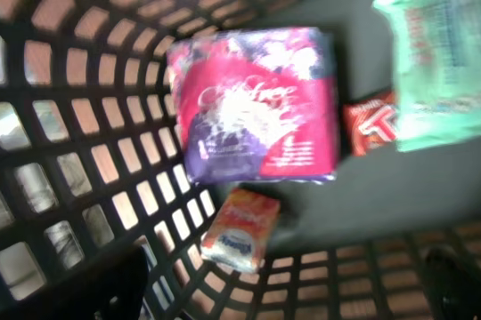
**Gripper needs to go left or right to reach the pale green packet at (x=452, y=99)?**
right

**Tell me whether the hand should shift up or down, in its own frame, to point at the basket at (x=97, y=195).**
down

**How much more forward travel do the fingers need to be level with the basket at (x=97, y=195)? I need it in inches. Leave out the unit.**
3.4

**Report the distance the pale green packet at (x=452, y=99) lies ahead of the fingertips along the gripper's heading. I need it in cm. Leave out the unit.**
14.2

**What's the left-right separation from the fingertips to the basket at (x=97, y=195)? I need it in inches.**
4.7 left

